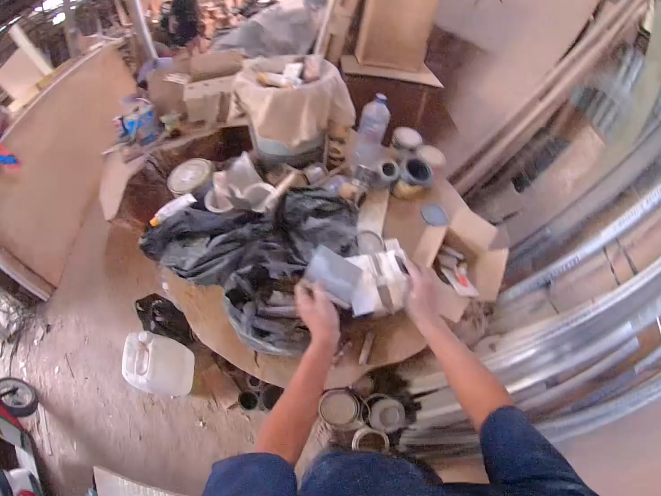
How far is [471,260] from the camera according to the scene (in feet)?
2.468

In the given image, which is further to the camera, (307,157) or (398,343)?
(307,157)

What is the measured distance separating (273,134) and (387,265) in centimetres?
49.5

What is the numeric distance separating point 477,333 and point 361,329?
1.813ft

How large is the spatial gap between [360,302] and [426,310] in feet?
0.591

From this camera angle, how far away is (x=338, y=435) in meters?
1.078

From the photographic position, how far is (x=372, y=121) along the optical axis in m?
0.833

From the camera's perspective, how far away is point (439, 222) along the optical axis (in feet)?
3.091

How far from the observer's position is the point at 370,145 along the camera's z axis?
2.964 feet

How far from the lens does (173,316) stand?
4.048 feet

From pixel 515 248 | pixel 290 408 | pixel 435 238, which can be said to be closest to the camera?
pixel 290 408

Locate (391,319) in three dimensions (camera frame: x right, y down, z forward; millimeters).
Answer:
(168, 197, 738)

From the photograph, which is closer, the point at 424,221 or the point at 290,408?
the point at 290,408

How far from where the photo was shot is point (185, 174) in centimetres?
76.3

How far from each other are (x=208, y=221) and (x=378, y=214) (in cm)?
54.9

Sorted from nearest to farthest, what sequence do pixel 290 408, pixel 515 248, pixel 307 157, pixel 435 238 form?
1. pixel 290 408
2. pixel 435 238
3. pixel 307 157
4. pixel 515 248

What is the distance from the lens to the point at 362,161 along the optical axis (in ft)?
2.922

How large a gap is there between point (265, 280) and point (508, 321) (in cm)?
88.3

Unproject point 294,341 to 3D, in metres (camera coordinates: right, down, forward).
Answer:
(-0.083, 0.213, 0.604)

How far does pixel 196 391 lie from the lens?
1.247 m

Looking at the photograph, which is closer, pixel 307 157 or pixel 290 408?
pixel 290 408

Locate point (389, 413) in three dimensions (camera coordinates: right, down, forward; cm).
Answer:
(25.8, 74.9, 106.7)

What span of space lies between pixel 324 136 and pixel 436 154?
417 millimetres
